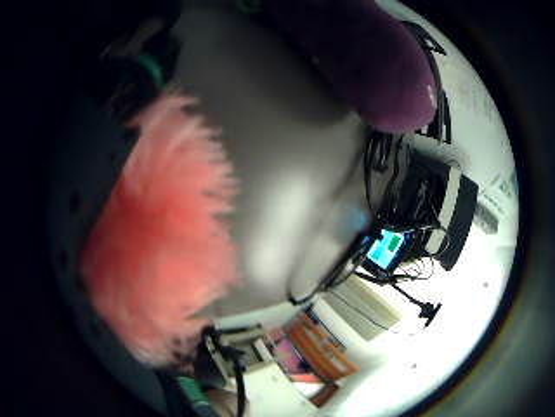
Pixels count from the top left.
the point at x=304, y=212 distance to camera: 12 cm
point-to-point distance the point at x=304, y=212–the point at x=363, y=218: 15 cm
the point at x=358, y=197 depth estimate: 17 cm
closer: the point at x=276, y=301 or the point at x=288, y=82: the point at x=288, y=82
depth at the point at x=363, y=218: 21 cm
the point at x=217, y=313 depth estimate: 12 cm
the point at x=273, y=188 depth: 9 cm
straight-line distance the point at x=276, y=301 to the point at x=217, y=313: 10 cm
